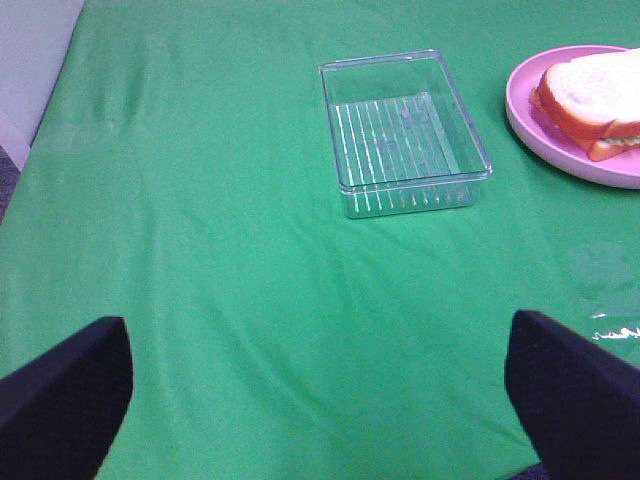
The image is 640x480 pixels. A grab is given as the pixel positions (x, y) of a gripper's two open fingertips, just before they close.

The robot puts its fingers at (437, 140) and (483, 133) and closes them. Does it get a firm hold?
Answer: Yes

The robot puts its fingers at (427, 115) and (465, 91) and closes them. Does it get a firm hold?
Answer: Yes

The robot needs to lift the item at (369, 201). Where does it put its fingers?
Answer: [[433, 125], [471, 108]]

